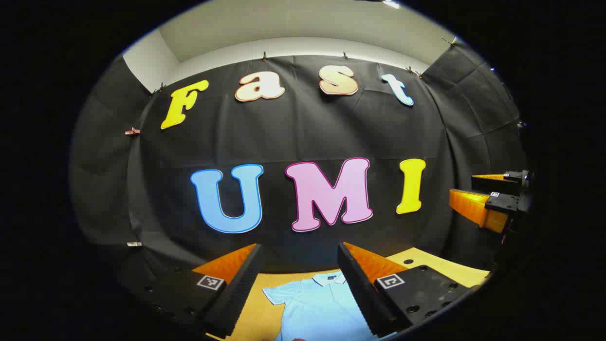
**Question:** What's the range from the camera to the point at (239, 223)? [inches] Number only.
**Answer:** 22.7

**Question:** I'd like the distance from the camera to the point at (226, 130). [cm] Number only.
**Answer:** 59.4

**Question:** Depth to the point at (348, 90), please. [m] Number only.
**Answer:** 0.622

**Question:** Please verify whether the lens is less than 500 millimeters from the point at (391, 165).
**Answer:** no

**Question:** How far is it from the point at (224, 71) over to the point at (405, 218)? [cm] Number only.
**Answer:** 128.2

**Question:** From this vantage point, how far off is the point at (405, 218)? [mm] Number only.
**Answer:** 625

